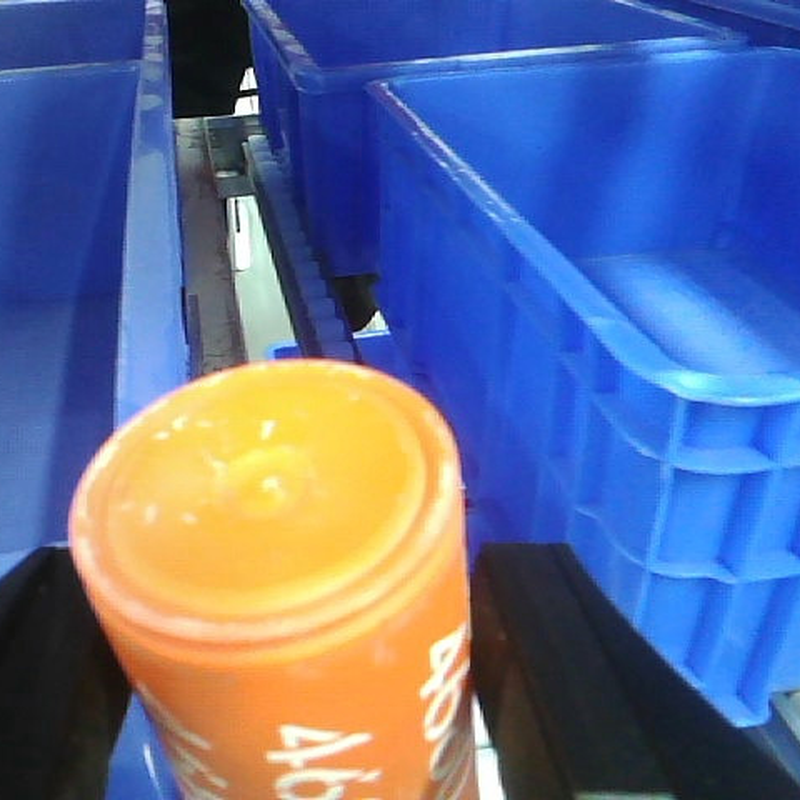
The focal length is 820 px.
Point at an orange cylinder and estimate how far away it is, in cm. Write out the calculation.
Position in the image: (277, 519)
Edges: (84, 584), (468, 577)
Size in pixels = sqrt((468 - 84)^2 + (584 - 577)^2) = 384 px
Actual size ≈ 4.2 cm
Distance from the camera = focal length * actual size / size in pixels = 820 * 4.2 / 384 = 9.0 cm
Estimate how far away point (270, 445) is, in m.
0.10
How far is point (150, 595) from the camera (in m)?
0.09
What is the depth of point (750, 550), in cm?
26.7
